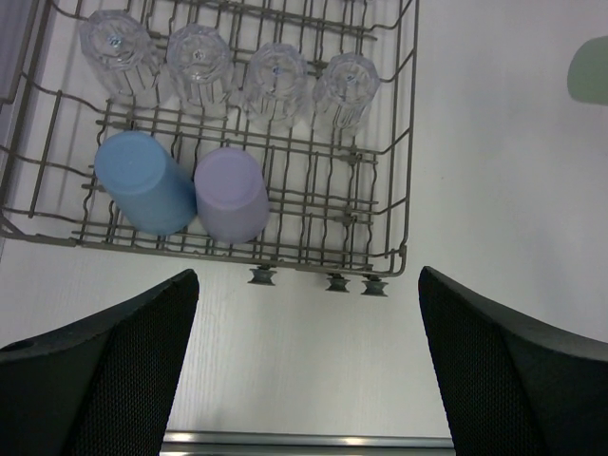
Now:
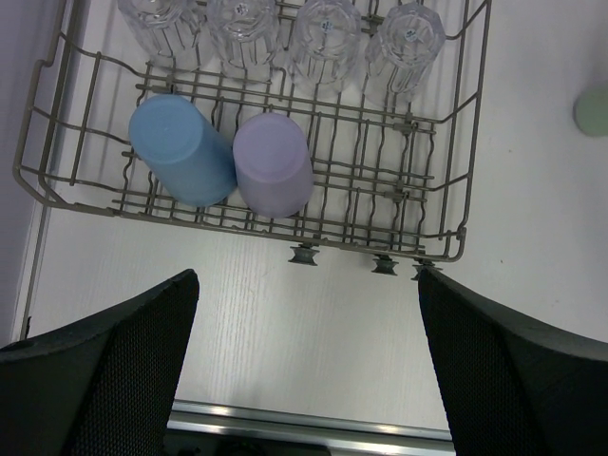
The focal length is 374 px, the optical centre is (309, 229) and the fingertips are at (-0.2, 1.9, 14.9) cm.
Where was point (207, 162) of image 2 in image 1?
[169, 193]
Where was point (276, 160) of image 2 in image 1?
[235, 189]
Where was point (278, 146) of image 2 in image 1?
[236, 177]
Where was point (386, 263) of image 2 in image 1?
[338, 281]
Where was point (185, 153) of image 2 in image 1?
[149, 184]
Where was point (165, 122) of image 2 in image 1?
[130, 156]
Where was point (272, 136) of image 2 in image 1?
[230, 167]
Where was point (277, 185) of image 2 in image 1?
[237, 212]
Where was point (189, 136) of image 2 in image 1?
[153, 168]
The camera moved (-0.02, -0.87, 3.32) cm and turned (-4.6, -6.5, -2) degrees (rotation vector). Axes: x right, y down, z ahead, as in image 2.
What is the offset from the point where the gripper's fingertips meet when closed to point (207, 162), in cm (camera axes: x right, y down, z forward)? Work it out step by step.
In image 1: (169, 193)
Lens distortion: small
Without the rotation = (169, 193) rotated by (4.6, 6.5, 2) degrees = (216, 160)
Parallax in x = 216 - 207 = 9 px, too small to triangulate
Depth ~ 33.1 cm
Right of the camera = (x - centre x) * depth / focal length = (207 - 309) * 33.1 / 374 = -9.0 cm
Down from the camera = (y - centre y) * depth / focal length = (162 - 229) * 33.1 / 374 = -5.9 cm
From the fingertips = (right, down, depth) - fingertips = (-9.0, -5.9, 33.1) - (-0.2, 1.9, 14.9) = (-8.8, -7.8, 18.2) cm
Would closing now pinch that exact spot? no
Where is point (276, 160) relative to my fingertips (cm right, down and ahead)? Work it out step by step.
In image 1: (235, 189)
Lens distortion: small
Without the rotation = (235, 189) rotated by (4.6, 6.5, 2) degrees = (280, 157)
Parallax in x = 280 - 276 = 4 px, too small to triangulate
Depth ~ 30.2 cm
Right of the camera = (x - centre x) * depth / focal length = (276 - 309) * 30.2 / 374 = -2.7 cm
Down from the camera = (y - centre y) * depth / focal length = (160 - 229) * 30.2 / 374 = -5.6 cm
From the fingertips = (right, down, depth) - fingertips = (-2.7, -5.6, 30.2) - (-0.2, 1.9, 14.9) = (-2.5, -7.5, 15.3) cm
Would closing now pinch that exact spot? no
